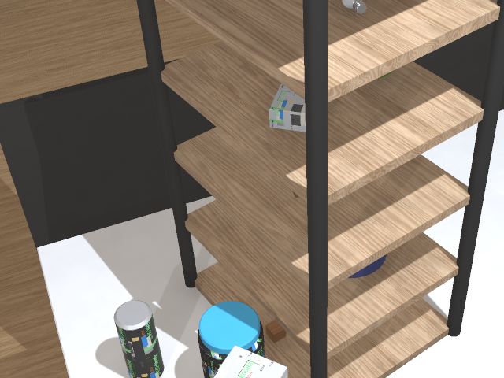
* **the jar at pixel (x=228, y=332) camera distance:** 1063 mm
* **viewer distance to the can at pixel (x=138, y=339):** 1115 mm
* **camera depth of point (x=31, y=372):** 2058 mm
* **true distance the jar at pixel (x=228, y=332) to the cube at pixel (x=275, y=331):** 152 mm
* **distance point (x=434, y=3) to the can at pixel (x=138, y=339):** 593 mm
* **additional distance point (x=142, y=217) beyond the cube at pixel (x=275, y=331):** 258 mm
